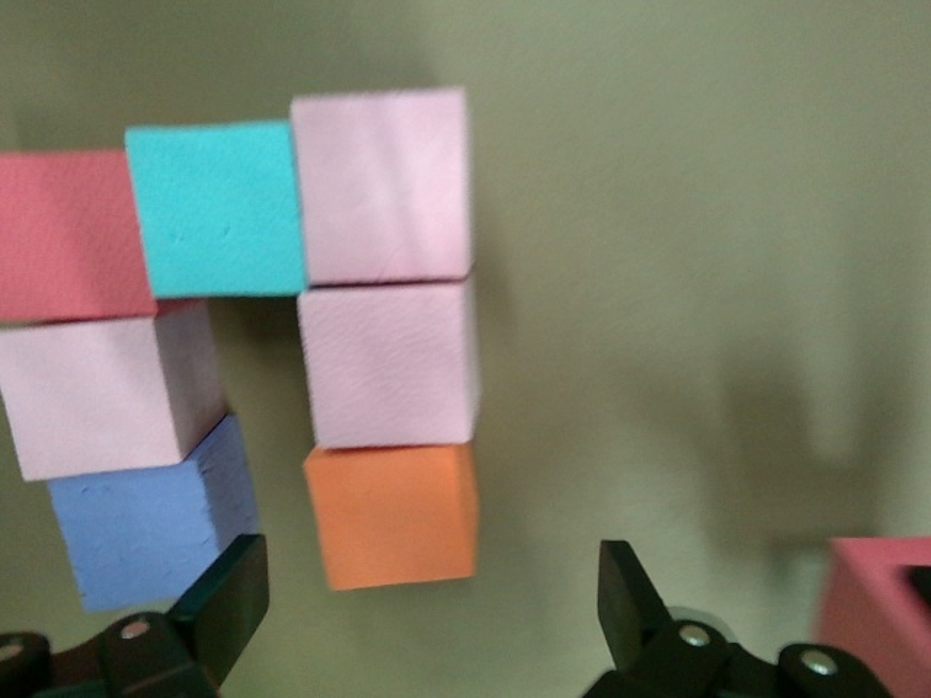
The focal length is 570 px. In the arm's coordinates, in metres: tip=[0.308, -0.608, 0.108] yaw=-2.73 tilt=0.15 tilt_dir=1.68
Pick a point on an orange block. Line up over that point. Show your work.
Orange block: pixel (396, 509)
Going straight down, the gripper lands at: (449, 485)
Gap right in the picture ≈ -0.021 m
Gap up in the picture ≈ -0.010 m
Picture right, in the arm's axes = (cos(yaw), sin(yaw)) = (cos(-2.73), sin(-2.73)) = (-0.916, -0.400)
Picture up, in the arm's axes = (-sin(yaw), cos(yaw)) = (0.400, -0.916)
Move = gap right × picture right + gap up × picture up = -0.021 × (-0.916, -0.400) + (-0.010) × (0.400, -0.916) = (0.015, 0.018) m
Goal = tip + move = (0.308, -0.608) + (0.015, 0.018) = (0.323, -0.590) m
Length of the move = √(0.015² + 0.018²) = 0.023 m
Lined up already (within 0.02 m)? 0.023 ≥ 0.02, so no
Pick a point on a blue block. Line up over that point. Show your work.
Blue block: pixel (147, 530)
Going straight down, the gripper lands at: (449, 485)
Gap right in the picture ≈ -0.124 m
Gap up in the picture ≈ -0.021 m
Picture right, in the arm's axes = (cos(yaw), sin(yaw)) = (cos(-2.73), sin(-2.73)) = (-0.916, -0.400)
Picture up, in the arm's axes = (-sin(yaw), cos(yaw)) = (0.400, -0.916)
Move = gap right × picture right + gap up × picture up = -0.124 × (-0.916, -0.400) + (-0.021) × (0.400, -0.916) = (0.105, 0.069) m
Goal = tip + move = (0.308, -0.608) + (0.105, 0.069) = (0.413, -0.539) m
Length of the move = √(0.105² + 0.069²) = 0.126 m
Lined up already (within 0.02 m)? 0.126 ≥ 0.02, so no
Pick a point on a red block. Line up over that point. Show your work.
Red block: pixel (73, 262)
Going straight down, the gripper lands at: (449, 485)
Gap right in the picture ≈ -0.136 m
Gap up in the picture ≈ 0.087 m
Picture right, in the arm's axes = (cos(yaw), sin(yaw)) = (cos(-2.73), sin(-2.73)) = (-0.916, -0.400)
Picture up, in the arm's axes = (-sin(yaw), cos(yaw)) = (0.400, -0.916)
Move = gap right × picture right + gap up × picture up = -0.136 × (-0.916, -0.400) + 0.087 × (0.400, -0.916) = (0.159, -0.025) m
Goal = tip + move = (0.308, -0.608) + (0.159, -0.025) = (0.467, -0.633) m
Length of the move = √(0.159² + (-0.025)²) = 0.161 m
Lined up already (within 0.02 m)? 0.161 ≥ 0.02, so no
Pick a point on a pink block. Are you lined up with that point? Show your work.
Pink block: pixel (383, 159)
Going straight down, the gripper lands at: (449, 485)
Gap right in the picture ≈ -0.020 m
Gap up in the picture ≈ 0.120 m
Picture right, in the arm's axes = (cos(yaw), sin(yaw)) = (cos(-2.73), sin(-2.73)) = (-0.916, -0.400)
Picture up, in the arm's axes = (-sin(yaw), cos(yaw)) = (0.400, -0.916)
Move = gap right × picture right + gap up × picture up = -0.020 × (-0.916, -0.400) + 0.120 × (0.400, -0.916) = (0.066, -0.102) m
Goal = tip + move = (0.308, -0.608) + (0.066, -0.102) = (0.374, -0.710) m
Length of the move = √(0.066² + (-0.102)²) = 0.121 m
Lined up (within 0.02 m)? 0.121 ≥ 0.02, so no
